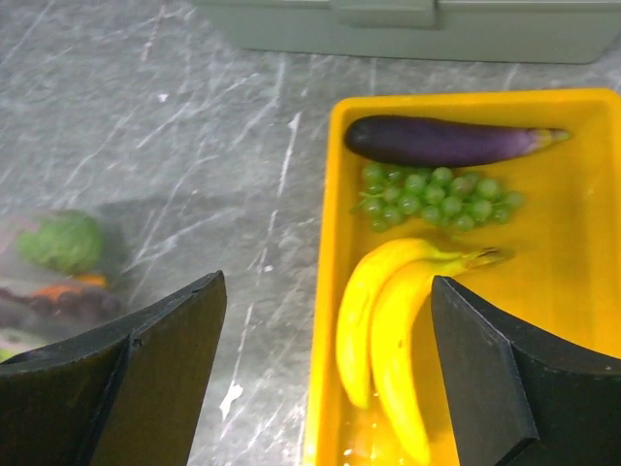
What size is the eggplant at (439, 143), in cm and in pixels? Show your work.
Physical size ≈ 17.4 cm
Opposite edges: (344, 136), (535, 151)
Size in the image = √((535 - 344)² + (151 - 136)²) = 192 px
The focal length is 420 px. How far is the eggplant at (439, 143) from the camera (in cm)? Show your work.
Distance = focal length · physical size / size in the image = 420 · 17.4 / 192 = 38.1 cm
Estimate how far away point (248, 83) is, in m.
0.492
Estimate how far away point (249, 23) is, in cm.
43.8
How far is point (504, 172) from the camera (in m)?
0.407
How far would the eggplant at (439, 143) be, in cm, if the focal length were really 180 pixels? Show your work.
Distance = focal length · physical size / size in the image = 180 · 17.4 / 192 = 16.3 cm
